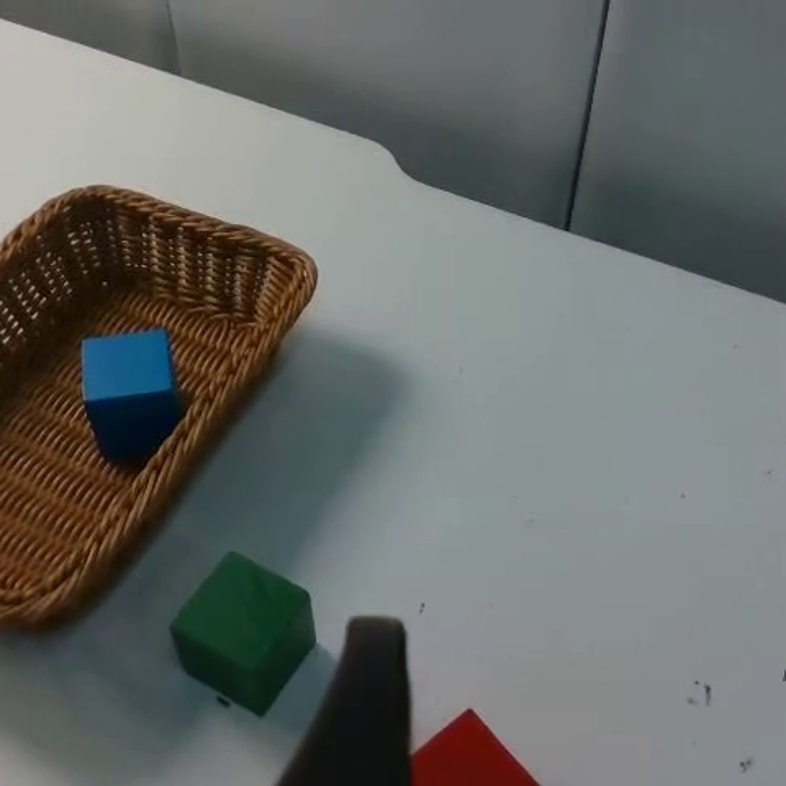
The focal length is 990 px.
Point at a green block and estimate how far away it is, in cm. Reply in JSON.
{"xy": [243, 634], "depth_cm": 46.6}
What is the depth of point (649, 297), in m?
0.680
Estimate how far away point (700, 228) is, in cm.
74.1
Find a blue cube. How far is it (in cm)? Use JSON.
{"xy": [130, 392], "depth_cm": 54.8}
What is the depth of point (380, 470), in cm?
59.0
